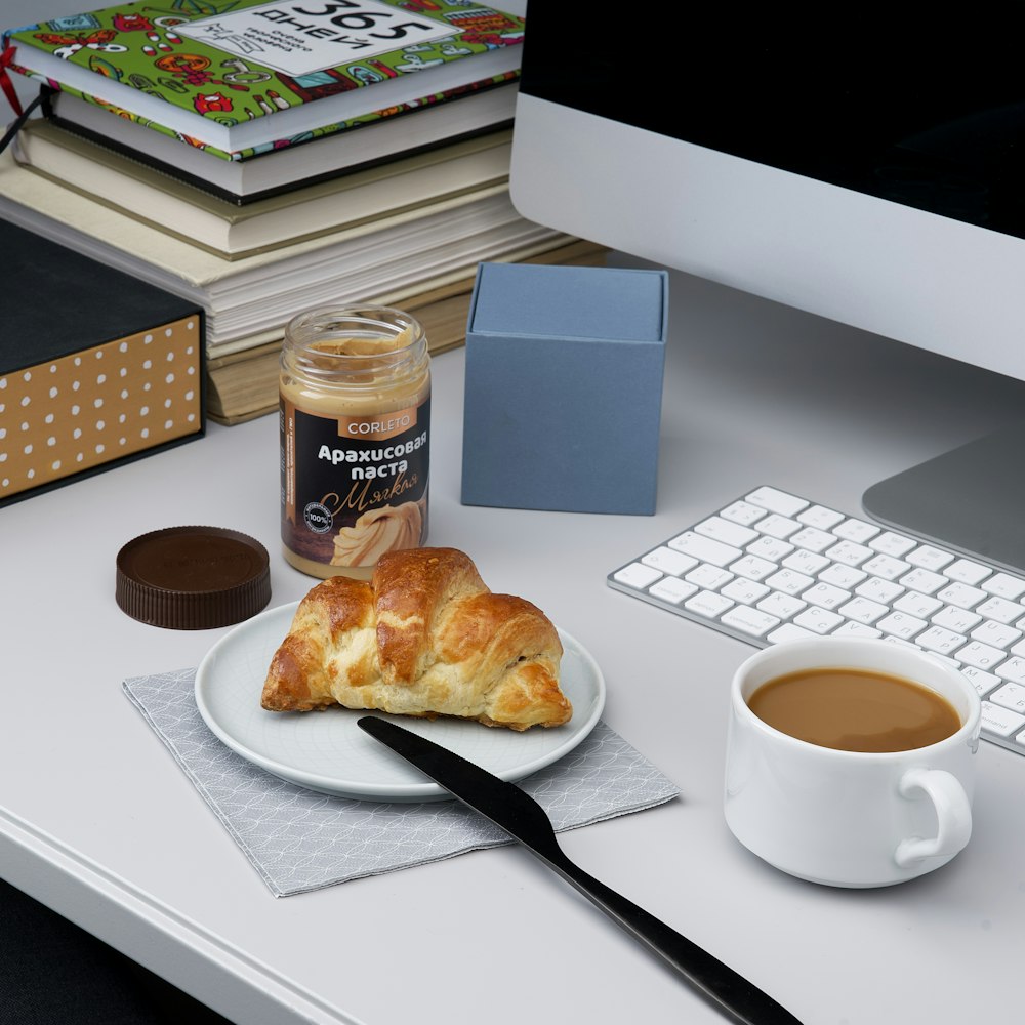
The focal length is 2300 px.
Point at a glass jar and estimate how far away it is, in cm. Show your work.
Pixel: (354, 437)
Edges: (345, 574), (360, 305)
Size in the image = √((360 - 345)² + (574 - 305)²) = 269 px
True size ≈ 12.1 cm
Depth = focal length × true size / size in the image = 2300 × 12.1 / 269 = 103.5 cm
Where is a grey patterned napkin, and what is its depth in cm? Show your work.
Pixel: (374, 829)
Edges: (198, 788), (673, 796)
Size in the image = √((673 - 198)² + (796 - 788)²) = 475 px
True size ≈ 18.5 cm
Depth = focal length × true size / size in the image = 2300 × 18.5 / 475 = 89.6 cm
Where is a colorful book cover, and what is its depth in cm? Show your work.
Pixel: (313, 133)
Edges: (67, 92), (518, 76)
Size in the image = √((518 - 67)² + (92 - 76)²) = 451 px
True size ≈ 23.7 cm
Depth = focal length × true size / size in the image = 2300 × 23.7 / 451 = 120.9 cm
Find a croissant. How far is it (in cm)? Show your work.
Pixel: (420, 647)
Edges: (285, 638), (559, 656)
Size in the image = √((559 - 285)² + (656 - 638)²) = 275 px
True size ≈ 11.1 cm
Depth = focal length × true size / size in the image = 2300 × 11.1 / 275 = 92.8 cm
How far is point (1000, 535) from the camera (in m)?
1.09
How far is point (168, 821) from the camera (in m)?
0.89
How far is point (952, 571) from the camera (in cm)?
104.8
